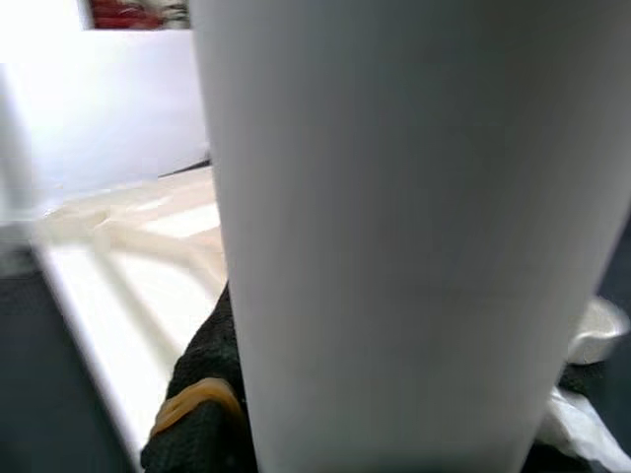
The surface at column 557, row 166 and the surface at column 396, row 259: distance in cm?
2.4 cm
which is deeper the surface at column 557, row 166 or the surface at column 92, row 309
The surface at column 92, row 309
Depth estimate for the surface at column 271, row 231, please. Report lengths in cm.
6.0 cm
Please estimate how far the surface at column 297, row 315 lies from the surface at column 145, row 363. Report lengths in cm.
27.9 cm
